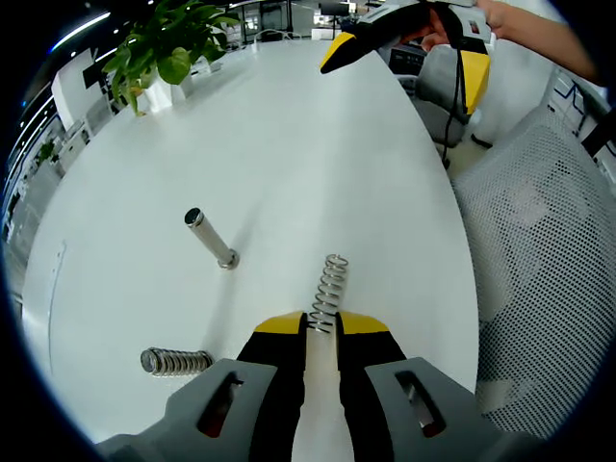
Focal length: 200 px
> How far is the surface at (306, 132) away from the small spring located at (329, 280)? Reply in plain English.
Measured point to point, the surface at (306, 132) and the small spring located at (329, 280) are 183 mm apart.
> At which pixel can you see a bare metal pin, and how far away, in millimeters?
(207, 236), 106 mm
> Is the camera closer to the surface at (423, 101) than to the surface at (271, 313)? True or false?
false
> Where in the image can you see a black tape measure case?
There isn't a black tape measure case in this view.
